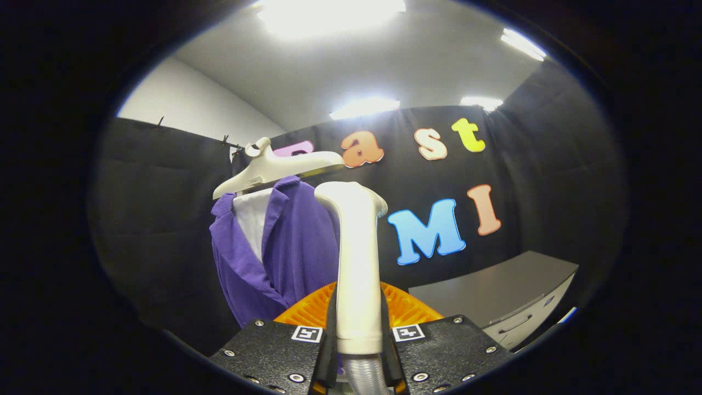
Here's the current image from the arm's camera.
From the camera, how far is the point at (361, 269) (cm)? roughly 12.1 centimeters
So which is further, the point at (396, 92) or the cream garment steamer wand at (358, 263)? the point at (396, 92)
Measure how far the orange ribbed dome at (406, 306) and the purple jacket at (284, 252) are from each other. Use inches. roughly 10.3 inches
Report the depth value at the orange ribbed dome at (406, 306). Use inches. roughly 3.7 inches
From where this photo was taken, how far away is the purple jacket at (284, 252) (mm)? roughly 299 millimeters
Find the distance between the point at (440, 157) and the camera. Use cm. roughly 87.0 centimeters
